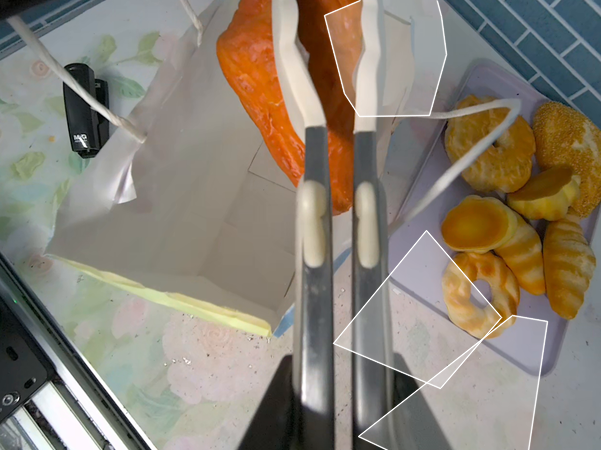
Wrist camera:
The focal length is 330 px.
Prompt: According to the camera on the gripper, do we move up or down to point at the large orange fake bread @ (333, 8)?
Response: up

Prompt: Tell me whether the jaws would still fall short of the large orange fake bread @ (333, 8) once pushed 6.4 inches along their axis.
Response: no

